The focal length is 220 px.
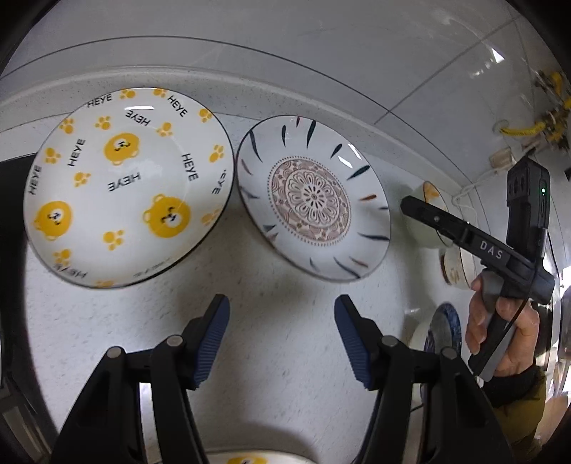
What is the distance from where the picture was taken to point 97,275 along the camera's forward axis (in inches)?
4.14

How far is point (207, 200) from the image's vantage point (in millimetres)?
153

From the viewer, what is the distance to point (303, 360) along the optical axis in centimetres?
15.3

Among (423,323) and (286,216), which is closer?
(286,216)

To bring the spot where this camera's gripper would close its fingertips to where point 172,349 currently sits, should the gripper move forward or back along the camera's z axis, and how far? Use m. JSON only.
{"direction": "back", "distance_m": 0.065}

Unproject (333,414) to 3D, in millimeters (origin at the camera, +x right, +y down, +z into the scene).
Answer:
(44, 154, 145)

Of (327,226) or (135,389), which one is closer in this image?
(135,389)

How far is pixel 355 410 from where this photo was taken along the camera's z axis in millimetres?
154

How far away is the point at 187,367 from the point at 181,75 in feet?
0.71

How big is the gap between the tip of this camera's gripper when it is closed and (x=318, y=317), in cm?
5.8

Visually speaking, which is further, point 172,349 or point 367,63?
point 367,63

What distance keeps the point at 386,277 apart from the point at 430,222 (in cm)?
8.7

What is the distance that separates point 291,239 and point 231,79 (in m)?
0.16

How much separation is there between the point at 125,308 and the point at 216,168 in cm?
12.4

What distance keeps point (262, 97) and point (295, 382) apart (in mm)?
260

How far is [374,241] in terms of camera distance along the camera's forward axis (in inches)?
8.70

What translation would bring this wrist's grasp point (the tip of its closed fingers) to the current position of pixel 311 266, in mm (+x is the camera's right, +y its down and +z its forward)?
(23, -14, 45)

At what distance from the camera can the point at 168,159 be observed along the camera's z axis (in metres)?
0.15

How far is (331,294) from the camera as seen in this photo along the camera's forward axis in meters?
0.18

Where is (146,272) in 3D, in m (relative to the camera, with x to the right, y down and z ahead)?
(-0.081, 0.019, 0.111)

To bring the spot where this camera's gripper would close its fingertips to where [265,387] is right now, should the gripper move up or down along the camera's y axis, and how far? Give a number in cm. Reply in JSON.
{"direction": "down", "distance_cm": 7.2}

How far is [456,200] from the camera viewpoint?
0.51 meters

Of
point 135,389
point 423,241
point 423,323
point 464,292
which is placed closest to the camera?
point 135,389

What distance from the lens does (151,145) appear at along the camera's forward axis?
150 mm

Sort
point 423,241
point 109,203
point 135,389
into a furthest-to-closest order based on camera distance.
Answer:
point 423,241 → point 109,203 → point 135,389

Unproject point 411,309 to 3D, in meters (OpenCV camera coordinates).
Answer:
(0.162, 0.088, 0.233)

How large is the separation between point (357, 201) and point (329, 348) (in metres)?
0.16
